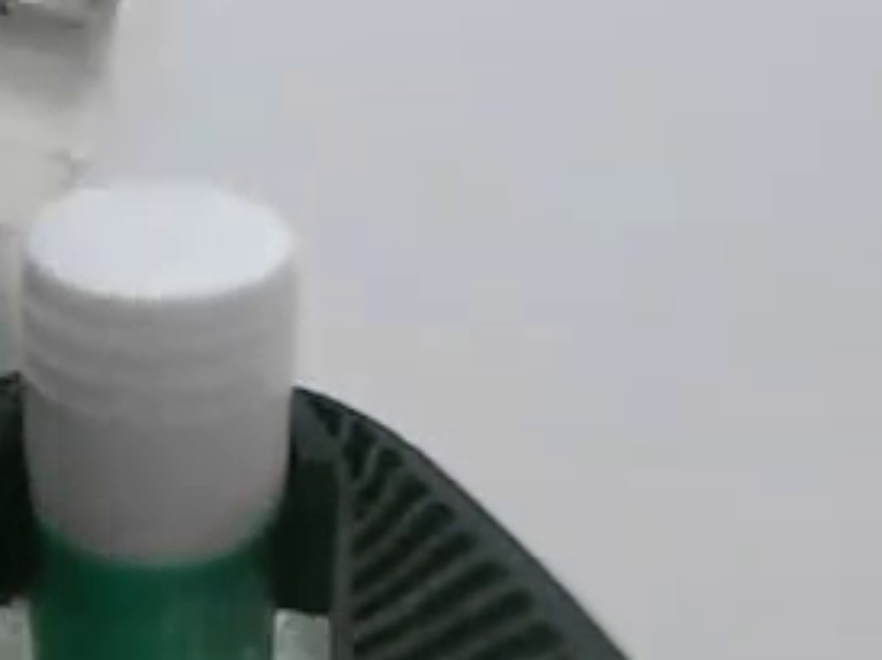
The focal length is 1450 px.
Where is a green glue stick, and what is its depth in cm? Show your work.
Position in the image: (159, 288)
Edge pixels: (43, 526), (268, 526)
Apparent size = 268 − 43 = 225 px
True size ≈ 1.8 cm
Depth = focal length × true size / apparent size = 1450 × 1.8 / 225 = 11.6 cm
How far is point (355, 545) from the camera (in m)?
0.104
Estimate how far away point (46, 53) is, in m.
0.612
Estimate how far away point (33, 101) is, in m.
0.609
